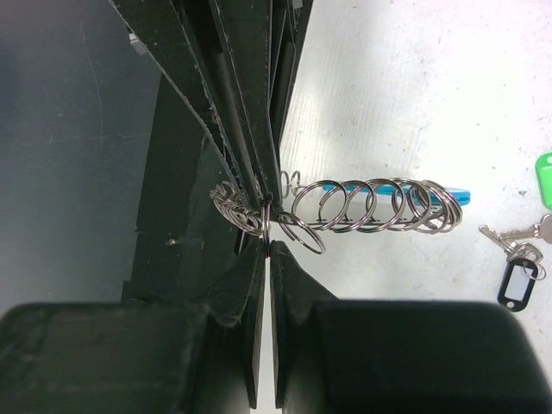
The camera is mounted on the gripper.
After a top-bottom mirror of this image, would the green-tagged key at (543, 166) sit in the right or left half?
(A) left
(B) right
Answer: B
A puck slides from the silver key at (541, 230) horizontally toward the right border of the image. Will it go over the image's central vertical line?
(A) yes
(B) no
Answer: B
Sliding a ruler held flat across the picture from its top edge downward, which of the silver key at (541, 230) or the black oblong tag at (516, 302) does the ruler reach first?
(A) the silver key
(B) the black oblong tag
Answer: A
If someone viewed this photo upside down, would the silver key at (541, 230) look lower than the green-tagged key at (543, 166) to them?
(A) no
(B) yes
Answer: A
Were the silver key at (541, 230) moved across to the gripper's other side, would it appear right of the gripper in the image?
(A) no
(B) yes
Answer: A
